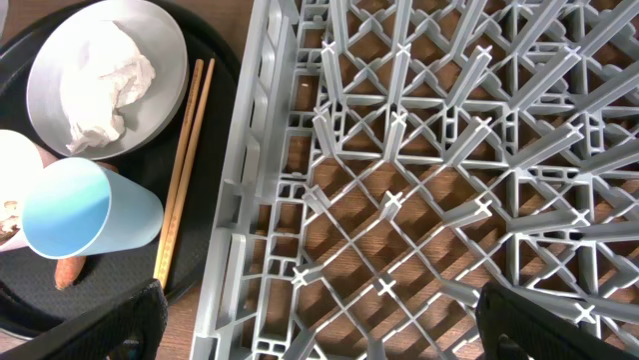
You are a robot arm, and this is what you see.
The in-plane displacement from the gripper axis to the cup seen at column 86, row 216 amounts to 0.215 metres to the left and 0.084 metres down.
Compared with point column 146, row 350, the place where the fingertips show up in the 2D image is higher.
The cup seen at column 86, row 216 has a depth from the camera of 0.298 metres.
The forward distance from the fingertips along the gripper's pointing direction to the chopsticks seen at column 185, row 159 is 0.238 metres.
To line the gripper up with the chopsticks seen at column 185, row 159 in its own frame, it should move 0.137 metres to the left and 0.049 metres down.
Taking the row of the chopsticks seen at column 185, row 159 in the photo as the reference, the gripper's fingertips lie below it.
